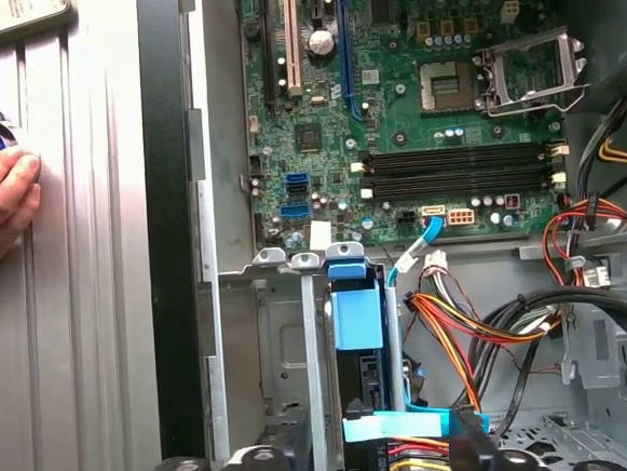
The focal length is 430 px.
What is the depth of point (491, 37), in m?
0.333
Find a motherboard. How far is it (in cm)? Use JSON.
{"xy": [384, 126], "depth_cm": 33.6}
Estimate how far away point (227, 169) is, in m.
0.297
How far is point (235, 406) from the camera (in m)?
0.263
